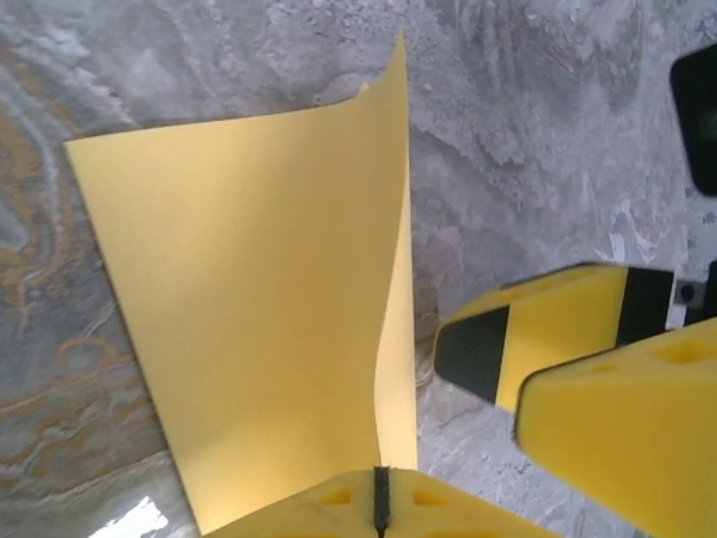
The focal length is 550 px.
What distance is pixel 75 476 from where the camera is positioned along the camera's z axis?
3.51 inches

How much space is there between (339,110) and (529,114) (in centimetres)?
12.2

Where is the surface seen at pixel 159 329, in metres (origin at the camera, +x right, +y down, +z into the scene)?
(-0.036, 0.011, 0.101)

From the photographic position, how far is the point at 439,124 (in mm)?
176

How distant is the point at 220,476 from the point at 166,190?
0.189 feet

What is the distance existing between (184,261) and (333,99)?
0.059 meters

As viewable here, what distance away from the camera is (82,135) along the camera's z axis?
92mm

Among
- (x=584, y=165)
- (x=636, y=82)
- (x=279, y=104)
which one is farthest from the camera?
(x=636, y=82)

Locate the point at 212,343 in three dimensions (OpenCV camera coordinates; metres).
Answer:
(-0.029, 0.015, 0.109)

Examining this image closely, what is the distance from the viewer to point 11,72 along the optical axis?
3.31 inches

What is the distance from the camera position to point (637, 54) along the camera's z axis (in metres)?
0.368

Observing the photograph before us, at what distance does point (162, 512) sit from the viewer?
101mm

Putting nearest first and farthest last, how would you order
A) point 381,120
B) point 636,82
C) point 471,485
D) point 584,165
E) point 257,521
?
point 257,521 < point 381,120 < point 471,485 < point 584,165 < point 636,82

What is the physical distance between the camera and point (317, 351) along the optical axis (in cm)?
13.0

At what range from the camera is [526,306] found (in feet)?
0.507

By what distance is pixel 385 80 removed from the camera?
0.154 meters

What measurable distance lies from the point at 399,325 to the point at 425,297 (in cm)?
1.7

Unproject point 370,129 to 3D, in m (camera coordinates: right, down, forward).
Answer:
(0.003, -0.036, 0.146)

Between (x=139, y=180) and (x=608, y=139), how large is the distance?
11.35 inches

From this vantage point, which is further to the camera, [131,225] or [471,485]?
[471,485]

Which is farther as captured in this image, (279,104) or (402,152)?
(402,152)

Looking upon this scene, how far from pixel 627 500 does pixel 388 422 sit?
0.077m

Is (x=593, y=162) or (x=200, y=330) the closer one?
(x=200, y=330)
